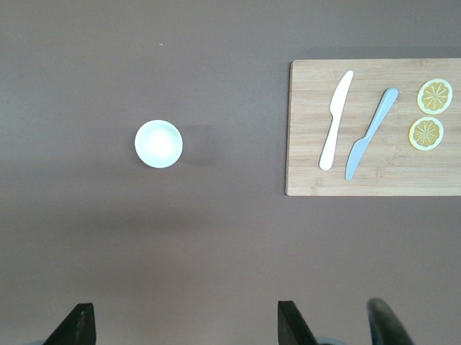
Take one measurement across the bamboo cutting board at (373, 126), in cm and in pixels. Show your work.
Physical size ≈ 23.9 cm
Edge pixels: (373, 59), (373, 195)
Size in pixels = 195 - 59 = 136 px
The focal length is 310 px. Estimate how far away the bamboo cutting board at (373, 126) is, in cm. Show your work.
Depth = focal length × physical size / size in pixels = 310 × 23.9 / 136 = 54.5 cm
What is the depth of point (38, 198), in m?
0.599
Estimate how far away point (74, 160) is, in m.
0.583
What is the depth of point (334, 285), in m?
0.611
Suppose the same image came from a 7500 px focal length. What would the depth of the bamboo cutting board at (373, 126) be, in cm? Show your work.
Depth = focal length × physical size / size in pixels = 7500 × 23.9 / 136 = 1318.0 cm
